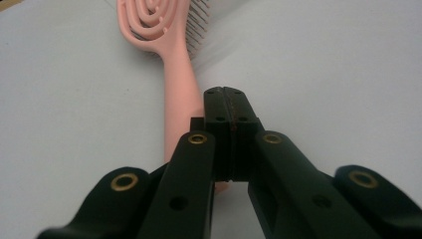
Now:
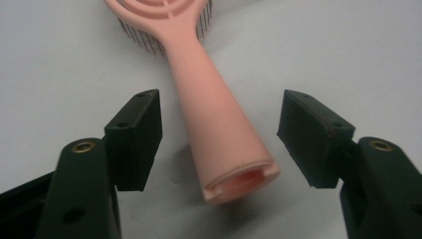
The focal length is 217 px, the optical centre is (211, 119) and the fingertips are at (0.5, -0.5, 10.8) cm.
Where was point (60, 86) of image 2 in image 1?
[93, 105]
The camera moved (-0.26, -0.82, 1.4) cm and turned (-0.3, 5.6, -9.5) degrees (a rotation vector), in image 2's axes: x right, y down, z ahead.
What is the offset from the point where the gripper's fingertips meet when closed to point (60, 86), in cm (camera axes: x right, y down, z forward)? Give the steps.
Match in image 1: (93, 105)
Lens distortion: small
With the camera's turn undone = (93, 105) rotated by (0.3, -5.6, 9.5) degrees = (68, 81)
Shift in x = 68 − 60 = 8 px, too small to triangulate
Depth by eye ≈ 14.0 cm
Right of the camera ≈ -9.9 cm
Down from the camera ≈ -2.2 cm
From the fingertips = (right, down, depth) − fingertips = (-9.9, -2.2, 14.0) − (0.5, -0.5, 10.8) = (-10.4, -1.7, 3.2) cm
Between the fingers? no
